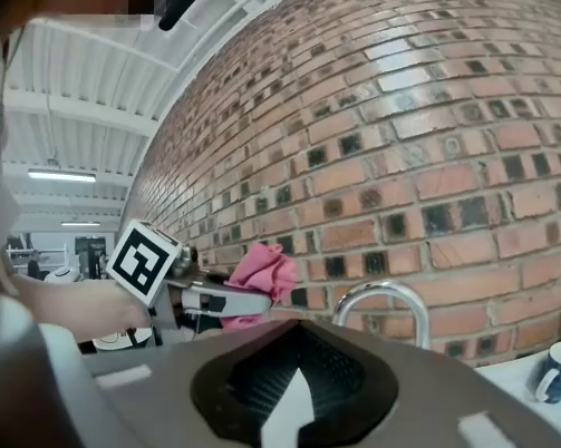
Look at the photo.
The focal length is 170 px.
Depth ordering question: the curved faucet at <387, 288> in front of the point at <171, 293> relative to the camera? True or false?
false
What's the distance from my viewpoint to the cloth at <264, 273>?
approx. 19.9cm
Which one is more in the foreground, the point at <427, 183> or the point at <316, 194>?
the point at <427, 183>
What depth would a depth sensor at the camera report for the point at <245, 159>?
approx. 50.7cm
